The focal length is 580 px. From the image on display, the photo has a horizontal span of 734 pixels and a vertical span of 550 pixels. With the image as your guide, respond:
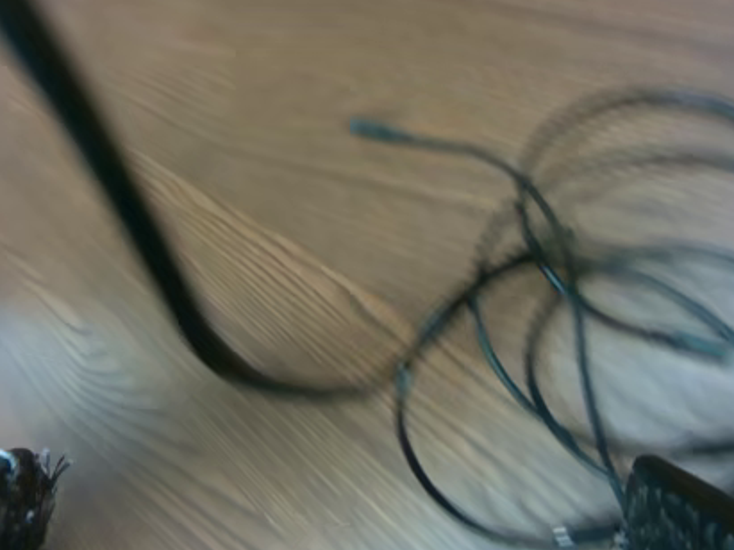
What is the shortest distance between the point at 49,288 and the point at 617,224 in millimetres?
515

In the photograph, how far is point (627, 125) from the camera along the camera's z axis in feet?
1.063

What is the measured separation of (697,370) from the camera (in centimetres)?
28.2

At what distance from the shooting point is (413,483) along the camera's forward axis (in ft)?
1.105

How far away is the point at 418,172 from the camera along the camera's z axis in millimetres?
383

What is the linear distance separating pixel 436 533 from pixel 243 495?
14.1 cm

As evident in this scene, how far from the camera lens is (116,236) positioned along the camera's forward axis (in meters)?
0.527

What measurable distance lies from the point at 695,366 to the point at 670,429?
32 millimetres

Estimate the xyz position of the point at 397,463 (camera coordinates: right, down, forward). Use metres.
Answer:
(0.018, 0.111, 0.344)

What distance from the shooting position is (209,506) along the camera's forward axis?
40.5 cm

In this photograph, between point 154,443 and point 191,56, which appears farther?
point 191,56

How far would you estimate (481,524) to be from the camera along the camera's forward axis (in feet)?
1.029

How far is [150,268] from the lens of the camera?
0.492 m

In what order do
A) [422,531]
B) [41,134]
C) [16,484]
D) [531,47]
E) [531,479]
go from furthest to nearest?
[41,134], [531,47], [422,531], [531,479], [16,484]

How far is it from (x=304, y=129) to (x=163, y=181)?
0.154 metres

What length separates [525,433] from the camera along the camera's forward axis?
1.028 feet

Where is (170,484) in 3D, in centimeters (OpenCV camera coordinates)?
(-14.7, 15.7, 42.7)

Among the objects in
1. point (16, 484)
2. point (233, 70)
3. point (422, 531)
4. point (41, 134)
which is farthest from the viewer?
point (41, 134)

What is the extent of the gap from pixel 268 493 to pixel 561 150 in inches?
11.20

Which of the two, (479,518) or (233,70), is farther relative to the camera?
(233,70)

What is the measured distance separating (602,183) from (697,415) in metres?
0.128

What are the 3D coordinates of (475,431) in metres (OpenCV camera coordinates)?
(0.060, 0.087, 0.326)

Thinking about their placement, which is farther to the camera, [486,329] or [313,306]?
[313,306]
